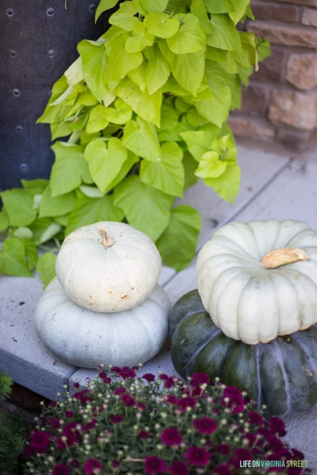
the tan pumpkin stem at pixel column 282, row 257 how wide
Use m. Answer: 0.030m
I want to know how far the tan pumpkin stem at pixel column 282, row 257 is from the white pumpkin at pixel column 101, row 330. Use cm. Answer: Around 38.0cm.
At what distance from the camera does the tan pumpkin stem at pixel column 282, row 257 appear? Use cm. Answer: Looks like 144.2cm.
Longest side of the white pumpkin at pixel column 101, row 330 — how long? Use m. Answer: 0.256m.
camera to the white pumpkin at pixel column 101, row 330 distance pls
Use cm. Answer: 155.6cm from the camera.
